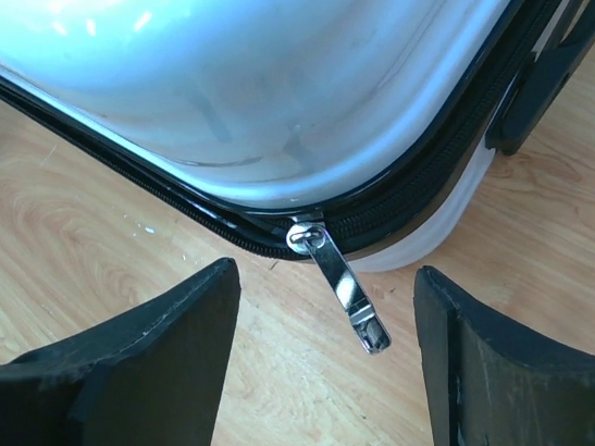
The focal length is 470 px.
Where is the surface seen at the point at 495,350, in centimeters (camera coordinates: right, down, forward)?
(3.2, 2.1, 7.4)

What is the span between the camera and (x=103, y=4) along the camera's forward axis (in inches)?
3.80

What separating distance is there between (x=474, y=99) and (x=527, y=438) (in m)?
0.12

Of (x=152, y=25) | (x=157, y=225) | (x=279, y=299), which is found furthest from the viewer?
(x=157, y=225)

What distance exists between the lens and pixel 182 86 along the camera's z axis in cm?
10.4

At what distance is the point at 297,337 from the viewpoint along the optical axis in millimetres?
292

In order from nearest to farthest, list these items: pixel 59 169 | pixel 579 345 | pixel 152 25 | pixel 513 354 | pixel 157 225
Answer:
pixel 513 354
pixel 152 25
pixel 579 345
pixel 157 225
pixel 59 169

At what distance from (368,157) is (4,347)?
0.36m

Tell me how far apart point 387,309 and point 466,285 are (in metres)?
0.05

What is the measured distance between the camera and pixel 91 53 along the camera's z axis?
0.10 metres

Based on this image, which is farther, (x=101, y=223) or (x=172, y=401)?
(x=101, y=223)

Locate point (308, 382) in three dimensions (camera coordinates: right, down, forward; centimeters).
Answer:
(0.7, 9.6, 28.3)

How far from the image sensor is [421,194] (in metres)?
0.15

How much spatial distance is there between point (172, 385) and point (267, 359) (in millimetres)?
206

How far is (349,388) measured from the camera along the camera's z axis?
10.73 inches

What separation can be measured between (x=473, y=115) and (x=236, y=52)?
0.09 meters

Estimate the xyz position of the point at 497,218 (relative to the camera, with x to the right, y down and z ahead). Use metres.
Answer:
(0.117, -0.003, 0.262)

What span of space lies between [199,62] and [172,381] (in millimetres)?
66

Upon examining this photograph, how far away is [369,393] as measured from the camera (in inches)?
10.54

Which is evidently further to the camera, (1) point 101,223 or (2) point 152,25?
(1) point 101,223

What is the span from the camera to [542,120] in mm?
265

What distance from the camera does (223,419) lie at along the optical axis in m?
0.30

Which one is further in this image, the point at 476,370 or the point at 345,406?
the point at 345,406
